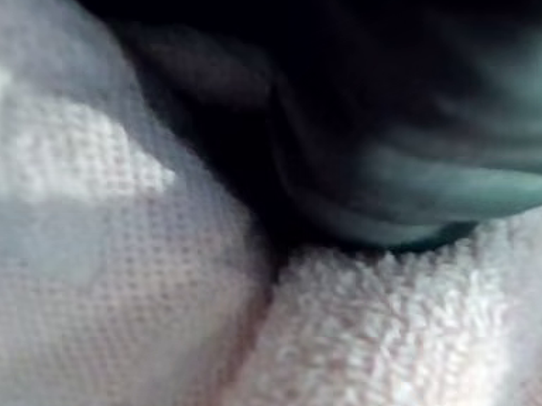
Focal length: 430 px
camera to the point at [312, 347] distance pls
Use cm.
Roughly 7.5 cm

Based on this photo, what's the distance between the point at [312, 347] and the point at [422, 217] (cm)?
Roughly 3.0 cm

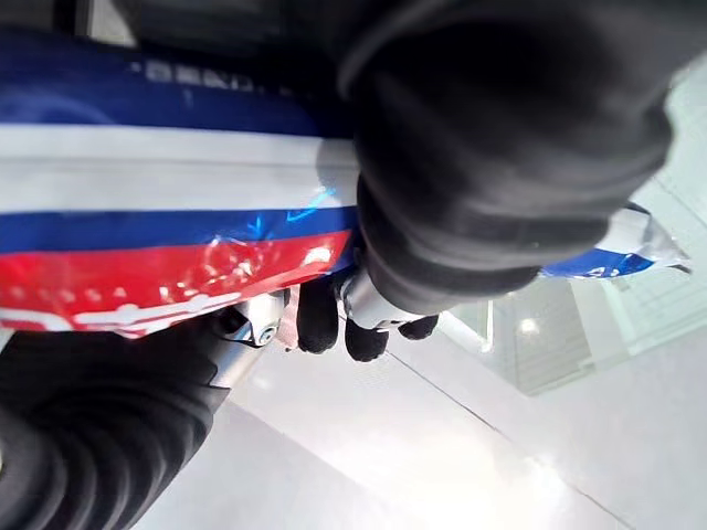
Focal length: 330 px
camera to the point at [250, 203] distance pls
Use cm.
Roughly 7.1 cm

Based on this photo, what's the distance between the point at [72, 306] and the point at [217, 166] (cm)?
Roughly 4.1 cm

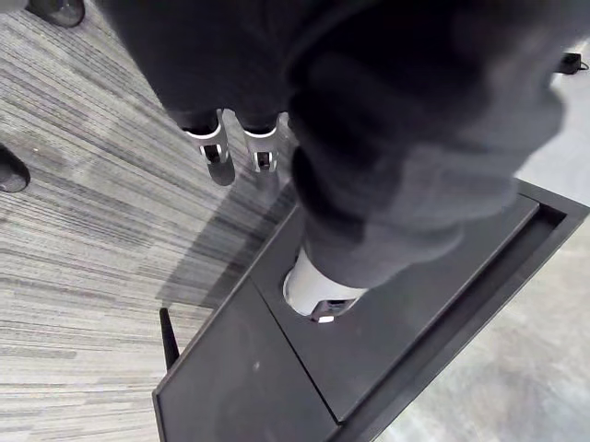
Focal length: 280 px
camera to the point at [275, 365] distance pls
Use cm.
Roughly 44.9 cm

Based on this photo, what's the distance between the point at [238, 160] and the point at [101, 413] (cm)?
Roughly 95.1 cm

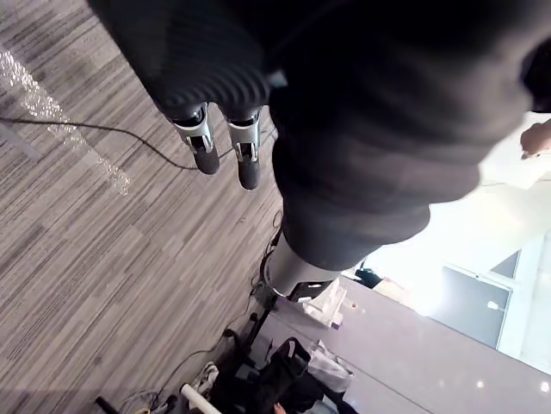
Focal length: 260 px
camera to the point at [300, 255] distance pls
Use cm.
Roughly 9.3 cm

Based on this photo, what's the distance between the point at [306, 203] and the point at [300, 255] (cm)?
Roughly 2.7 cm

